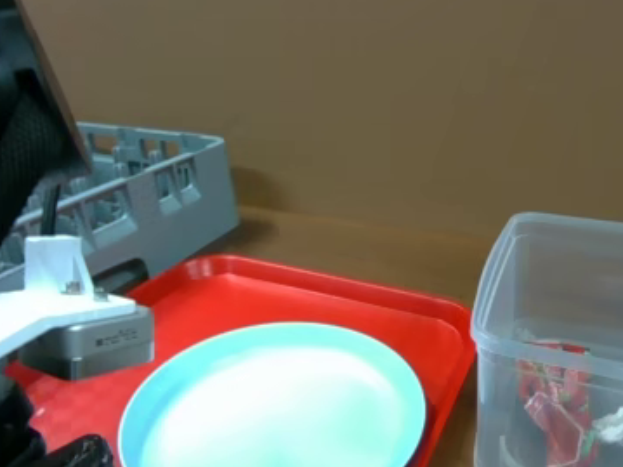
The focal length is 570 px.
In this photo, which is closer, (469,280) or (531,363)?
(531,363)

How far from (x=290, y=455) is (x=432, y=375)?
0.12 m

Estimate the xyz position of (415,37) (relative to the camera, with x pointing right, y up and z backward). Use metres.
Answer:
(0.106, 0.198, -0.566)

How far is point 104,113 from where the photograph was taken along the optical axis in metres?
0.80

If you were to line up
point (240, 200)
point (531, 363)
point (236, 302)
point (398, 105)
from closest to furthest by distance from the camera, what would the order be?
point (531, 363) < point (236, 302) < point (398, 105) < point (240, 200)

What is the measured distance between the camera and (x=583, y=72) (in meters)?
0.50

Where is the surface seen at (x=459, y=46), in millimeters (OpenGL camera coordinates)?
(147, 186, -550)

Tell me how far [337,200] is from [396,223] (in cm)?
7.7

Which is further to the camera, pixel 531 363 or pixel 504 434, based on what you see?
pixel 504 434

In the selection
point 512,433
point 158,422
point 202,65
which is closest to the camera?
point 512,433

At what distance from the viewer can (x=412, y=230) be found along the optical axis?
2.119 ft

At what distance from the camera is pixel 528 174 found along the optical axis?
22.19 inches

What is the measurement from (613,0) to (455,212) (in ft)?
0.84

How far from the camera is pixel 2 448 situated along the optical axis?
0.624 ft

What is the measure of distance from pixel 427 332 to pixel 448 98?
25.8cm

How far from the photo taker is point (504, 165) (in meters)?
0.57

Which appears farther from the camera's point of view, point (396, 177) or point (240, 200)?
point (240, 200)

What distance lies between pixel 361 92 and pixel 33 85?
47.9 cm

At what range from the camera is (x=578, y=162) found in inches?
21.06

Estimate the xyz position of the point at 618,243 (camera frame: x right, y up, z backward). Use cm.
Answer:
(21.7, -0.7, -37.3)

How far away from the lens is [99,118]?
2.641 feet

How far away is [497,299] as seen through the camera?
0.32 meters

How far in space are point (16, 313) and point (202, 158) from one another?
0.40 m
